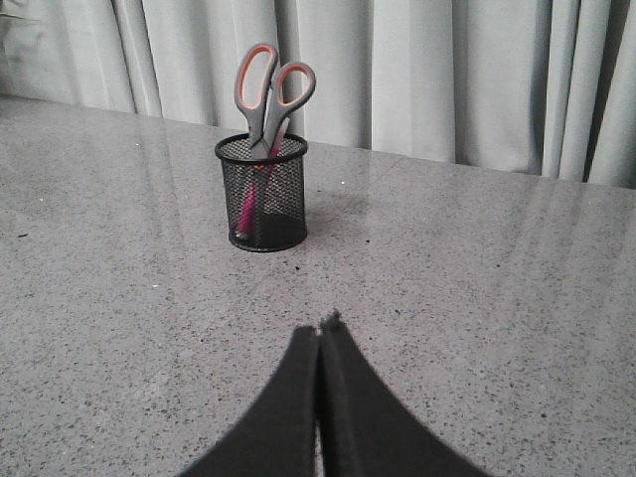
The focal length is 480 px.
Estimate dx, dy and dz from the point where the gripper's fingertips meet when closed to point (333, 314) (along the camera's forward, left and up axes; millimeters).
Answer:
(265, -8, -36)

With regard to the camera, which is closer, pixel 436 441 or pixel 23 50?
pixel 436 441

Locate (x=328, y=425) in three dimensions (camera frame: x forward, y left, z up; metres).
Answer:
(0.089, -0.001, -0.036)

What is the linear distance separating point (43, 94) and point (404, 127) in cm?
84.0

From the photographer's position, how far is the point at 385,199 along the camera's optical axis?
23.10 inches

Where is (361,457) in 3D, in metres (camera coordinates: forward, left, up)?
(0.063, -0.005, -0.030)

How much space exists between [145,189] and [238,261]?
0.233m

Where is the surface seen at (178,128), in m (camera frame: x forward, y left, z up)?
(0.866, 0.255, 0.177)

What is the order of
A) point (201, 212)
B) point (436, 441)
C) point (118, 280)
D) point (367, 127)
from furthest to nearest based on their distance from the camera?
point (367, 127) > point (201, 212) > point (118, 280) > point (436, 441)

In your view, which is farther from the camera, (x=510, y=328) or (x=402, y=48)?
(x=402, y=48)

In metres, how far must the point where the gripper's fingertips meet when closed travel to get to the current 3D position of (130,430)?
0.226

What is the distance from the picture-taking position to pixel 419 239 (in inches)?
19.50

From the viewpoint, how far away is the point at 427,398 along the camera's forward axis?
30.8 centimetres

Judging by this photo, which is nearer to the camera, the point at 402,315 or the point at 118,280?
the point at 402,315

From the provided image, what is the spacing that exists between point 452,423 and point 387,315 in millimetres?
108

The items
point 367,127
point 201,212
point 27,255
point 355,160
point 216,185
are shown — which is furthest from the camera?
point 367,127

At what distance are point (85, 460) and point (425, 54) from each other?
587 mm

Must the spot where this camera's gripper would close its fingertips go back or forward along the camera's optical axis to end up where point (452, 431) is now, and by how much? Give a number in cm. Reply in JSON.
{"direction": "forward", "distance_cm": 17.0}

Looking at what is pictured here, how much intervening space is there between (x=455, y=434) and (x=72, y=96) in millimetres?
1055

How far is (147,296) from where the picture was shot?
0.413 m

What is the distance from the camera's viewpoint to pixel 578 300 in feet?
1.313

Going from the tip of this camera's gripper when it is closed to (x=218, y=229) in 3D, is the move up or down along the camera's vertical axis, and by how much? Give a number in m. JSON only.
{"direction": "up", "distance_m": 0.031}

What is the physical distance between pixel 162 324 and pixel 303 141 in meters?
0.219

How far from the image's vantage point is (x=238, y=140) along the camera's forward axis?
49.6 centimetres

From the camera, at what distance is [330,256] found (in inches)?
18.38

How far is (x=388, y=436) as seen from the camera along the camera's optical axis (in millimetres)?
69

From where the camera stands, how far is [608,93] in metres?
0.609
